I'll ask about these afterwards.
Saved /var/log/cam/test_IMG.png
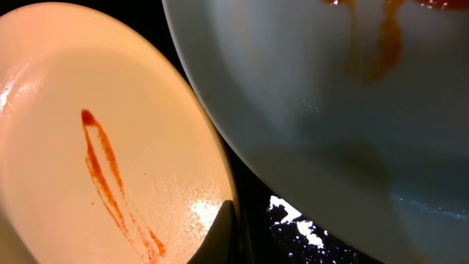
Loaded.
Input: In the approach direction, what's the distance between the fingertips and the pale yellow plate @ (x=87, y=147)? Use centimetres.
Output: 4.4 cm
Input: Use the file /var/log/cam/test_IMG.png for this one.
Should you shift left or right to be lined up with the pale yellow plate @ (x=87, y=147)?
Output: left
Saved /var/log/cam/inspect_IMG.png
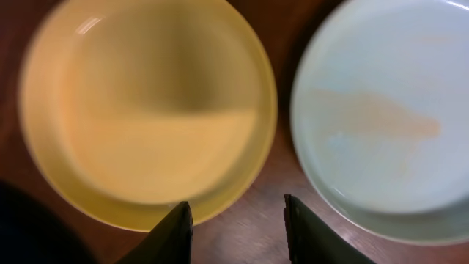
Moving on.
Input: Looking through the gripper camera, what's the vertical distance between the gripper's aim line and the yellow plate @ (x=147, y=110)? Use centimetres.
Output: 0.8 cm up
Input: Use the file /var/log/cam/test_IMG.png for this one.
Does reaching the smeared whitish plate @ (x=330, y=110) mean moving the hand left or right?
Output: right
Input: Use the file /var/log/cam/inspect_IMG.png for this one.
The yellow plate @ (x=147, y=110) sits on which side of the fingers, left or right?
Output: left
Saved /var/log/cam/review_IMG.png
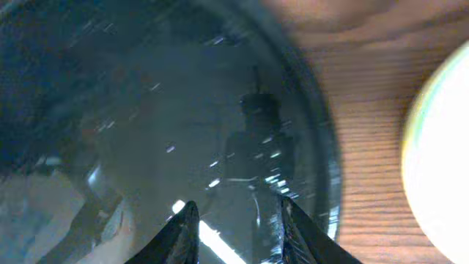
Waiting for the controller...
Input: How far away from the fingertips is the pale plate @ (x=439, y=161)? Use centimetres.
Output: 16.7 cm
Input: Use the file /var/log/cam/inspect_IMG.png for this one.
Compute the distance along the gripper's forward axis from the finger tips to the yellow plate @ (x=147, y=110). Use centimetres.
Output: 10.6 cm
